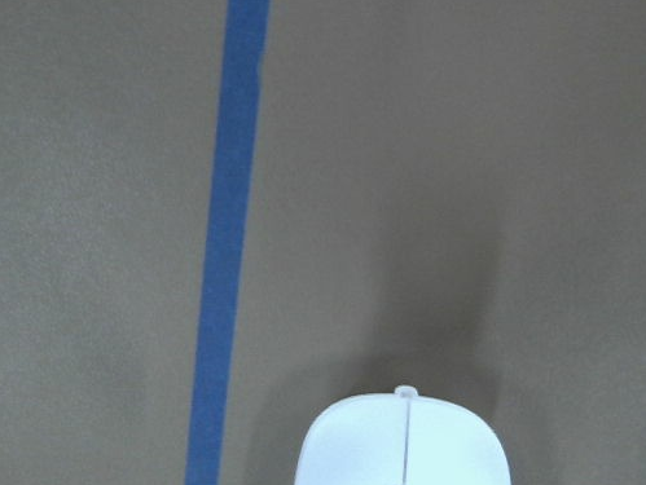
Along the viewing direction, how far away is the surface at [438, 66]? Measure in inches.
The camera is 5.9 in from the surface at [438, 66].
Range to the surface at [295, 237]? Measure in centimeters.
Looks like 16.9 cm.
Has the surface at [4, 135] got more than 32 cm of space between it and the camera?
no
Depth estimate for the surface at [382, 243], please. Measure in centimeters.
16.7 cm.
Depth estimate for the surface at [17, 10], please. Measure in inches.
I'd estimate 6.3 in.
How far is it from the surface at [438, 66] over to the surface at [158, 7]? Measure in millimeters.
About 73 mm.
